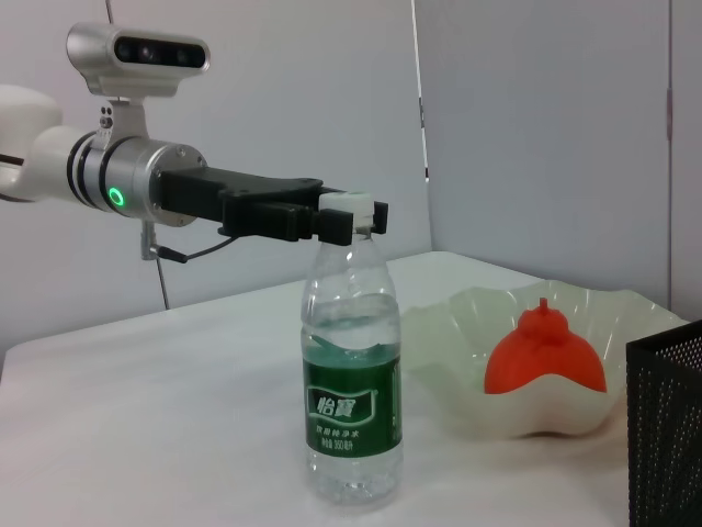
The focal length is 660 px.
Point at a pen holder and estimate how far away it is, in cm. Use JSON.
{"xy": [664, 361], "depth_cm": 30.1}
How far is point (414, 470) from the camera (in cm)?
43.3
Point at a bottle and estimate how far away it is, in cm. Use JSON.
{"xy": [349, 304], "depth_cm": 37.2}
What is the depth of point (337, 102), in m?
0.917
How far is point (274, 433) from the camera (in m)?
0.505
